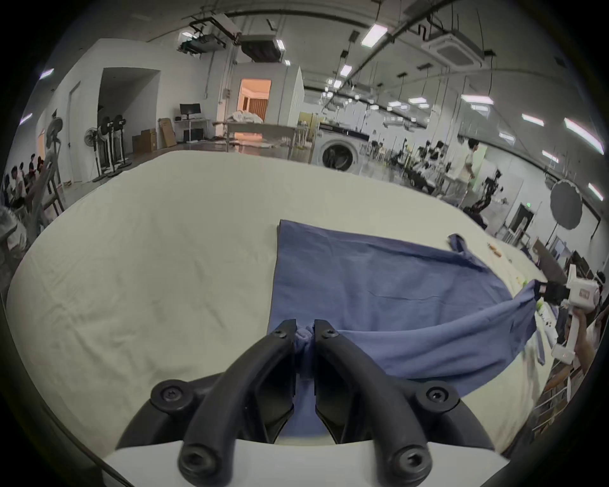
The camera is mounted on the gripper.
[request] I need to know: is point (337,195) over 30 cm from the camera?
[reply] yes
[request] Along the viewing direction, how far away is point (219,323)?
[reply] 18.1 cm
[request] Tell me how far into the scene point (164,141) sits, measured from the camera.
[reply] 342.3 cm
